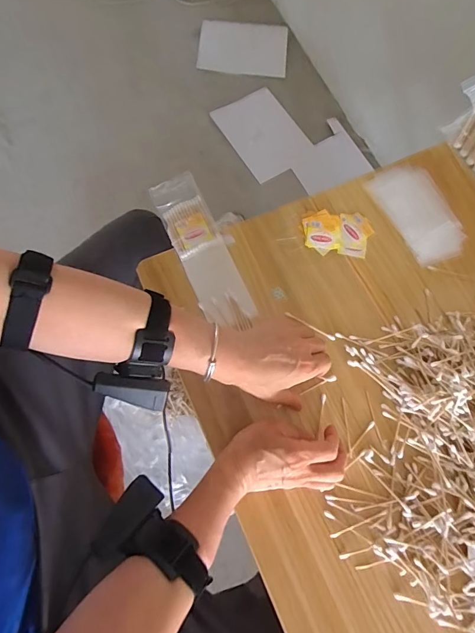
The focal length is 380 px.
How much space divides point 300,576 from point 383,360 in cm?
25.9

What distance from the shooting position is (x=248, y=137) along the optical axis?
1.16 meters

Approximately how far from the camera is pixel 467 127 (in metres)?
0.53

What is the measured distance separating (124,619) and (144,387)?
173 millimetres

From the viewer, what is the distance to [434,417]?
0.45 metres

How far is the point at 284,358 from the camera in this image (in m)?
0.41

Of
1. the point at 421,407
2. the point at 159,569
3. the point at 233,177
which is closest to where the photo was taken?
the point at 159,569

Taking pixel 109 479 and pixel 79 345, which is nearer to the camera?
pixel 79 345

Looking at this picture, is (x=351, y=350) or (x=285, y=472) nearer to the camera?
(x=285, y=472)

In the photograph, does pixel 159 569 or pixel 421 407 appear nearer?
pixel 159 569

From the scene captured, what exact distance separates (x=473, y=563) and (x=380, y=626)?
0.12 metres

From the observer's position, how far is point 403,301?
51.2 cm

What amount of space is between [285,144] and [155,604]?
113.8 centimetres

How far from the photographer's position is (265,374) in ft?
1.33

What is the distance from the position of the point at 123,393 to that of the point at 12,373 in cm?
18.1

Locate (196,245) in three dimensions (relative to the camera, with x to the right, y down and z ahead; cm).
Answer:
(-5.4, -10.1, 52.0)

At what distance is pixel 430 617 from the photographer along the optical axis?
42.5cm

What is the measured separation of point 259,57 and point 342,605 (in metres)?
1.48

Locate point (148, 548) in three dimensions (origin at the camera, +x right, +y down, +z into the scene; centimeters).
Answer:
(-7.4, 19.5, 34.4)

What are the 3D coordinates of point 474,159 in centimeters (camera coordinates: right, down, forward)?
(35.6, -23.8, 54.6)

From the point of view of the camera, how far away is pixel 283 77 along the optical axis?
126.6cm

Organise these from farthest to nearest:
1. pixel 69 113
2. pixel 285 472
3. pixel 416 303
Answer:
pixel 69 113, pixel 416 303, pixel 285 472

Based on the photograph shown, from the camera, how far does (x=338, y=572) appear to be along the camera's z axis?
0.43 m
